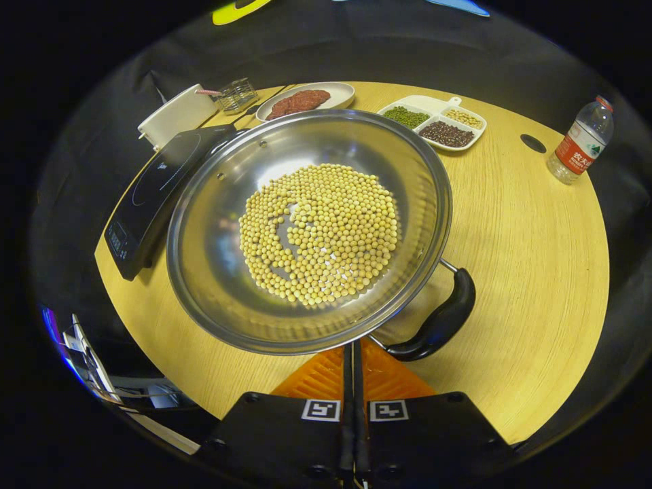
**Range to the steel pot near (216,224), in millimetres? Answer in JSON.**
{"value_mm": 225}

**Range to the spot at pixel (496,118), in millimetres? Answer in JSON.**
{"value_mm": 244}

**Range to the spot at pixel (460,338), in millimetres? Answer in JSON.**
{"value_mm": 148}

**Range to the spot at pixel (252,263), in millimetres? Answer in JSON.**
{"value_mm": 211}

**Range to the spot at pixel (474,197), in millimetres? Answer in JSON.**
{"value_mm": 199}

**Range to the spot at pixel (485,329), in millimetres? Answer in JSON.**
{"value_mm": 143}

